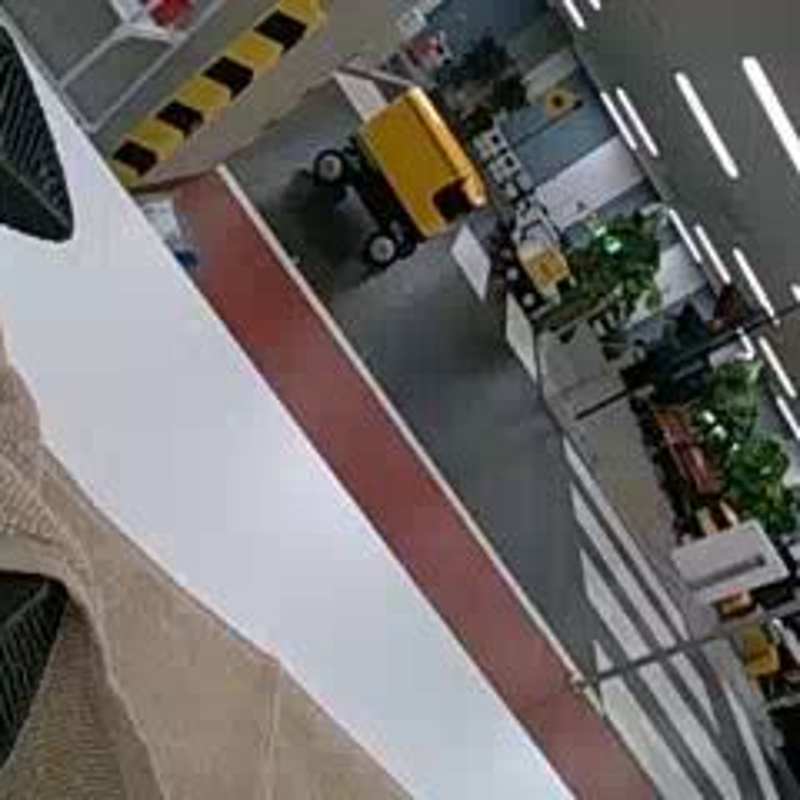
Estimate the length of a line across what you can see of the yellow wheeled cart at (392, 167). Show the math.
Real size ≈ 72.1 cm
Endpoints: (364, 124), (436, 236)
Size in the image = √((436 − 364)² + (236 − 124)²) = 133 px
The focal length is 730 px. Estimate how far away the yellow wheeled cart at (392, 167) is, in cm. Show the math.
Depth = focal length × real size ÷ size in the image = 730 × 72.1 ÷ 133 = 395.7 cm
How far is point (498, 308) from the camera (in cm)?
725.5
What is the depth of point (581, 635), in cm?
390.1
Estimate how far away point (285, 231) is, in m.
3.253
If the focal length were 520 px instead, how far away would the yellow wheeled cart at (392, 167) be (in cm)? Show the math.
Depth = focal length × real size ÷ size in the image = 520 × 72.1 ÷ 133 = 281.9 cm
